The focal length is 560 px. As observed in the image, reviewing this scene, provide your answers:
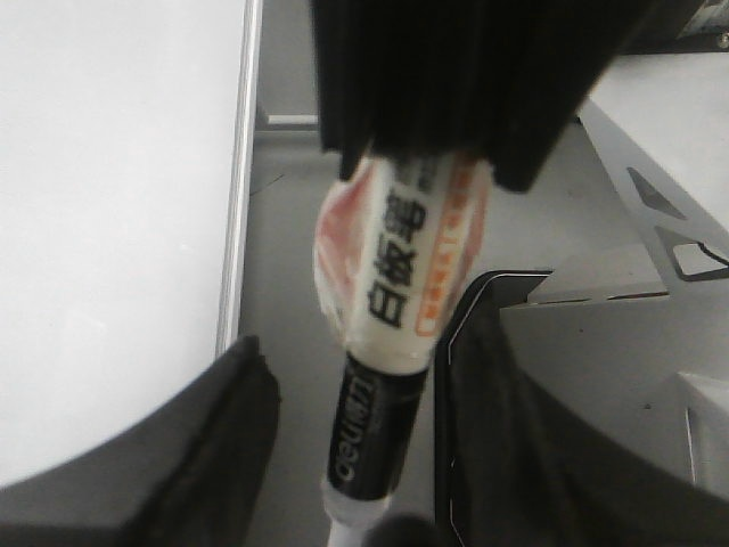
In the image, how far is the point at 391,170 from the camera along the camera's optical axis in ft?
0.27

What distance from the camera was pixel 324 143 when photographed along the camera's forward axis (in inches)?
3.33

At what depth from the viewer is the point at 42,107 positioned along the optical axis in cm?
31.1

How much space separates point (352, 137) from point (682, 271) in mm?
488

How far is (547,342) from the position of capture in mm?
731

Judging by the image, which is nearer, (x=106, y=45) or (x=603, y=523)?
(x=603, y=523)

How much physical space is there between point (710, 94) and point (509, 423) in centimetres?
40.2

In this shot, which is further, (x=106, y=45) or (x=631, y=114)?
(x=631, y=114)

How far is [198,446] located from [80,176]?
0.29 meters

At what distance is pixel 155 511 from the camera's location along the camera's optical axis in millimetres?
65

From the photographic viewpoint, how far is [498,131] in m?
0.08

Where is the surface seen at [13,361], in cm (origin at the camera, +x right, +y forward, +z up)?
(-17.6, 28.2, -5.7)

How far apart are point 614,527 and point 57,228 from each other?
12.53 inches

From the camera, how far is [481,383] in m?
0.11

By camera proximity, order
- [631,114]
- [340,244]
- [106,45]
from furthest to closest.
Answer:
[631,114] > [106,45] > [340,244]

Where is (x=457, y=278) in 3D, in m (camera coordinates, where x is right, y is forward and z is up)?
(0.016, 0.096, -0.005)

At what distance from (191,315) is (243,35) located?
0.761 ft

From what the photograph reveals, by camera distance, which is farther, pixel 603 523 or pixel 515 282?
pixel 515 282

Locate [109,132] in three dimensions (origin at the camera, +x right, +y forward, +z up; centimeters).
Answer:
(-15.6, 34.3, 7.0)

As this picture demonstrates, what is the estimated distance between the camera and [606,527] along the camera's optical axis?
0.209ft

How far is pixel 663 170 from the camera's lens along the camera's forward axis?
15.60 inches

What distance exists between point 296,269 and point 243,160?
678mm

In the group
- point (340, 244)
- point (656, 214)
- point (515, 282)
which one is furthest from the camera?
point (515, 282)
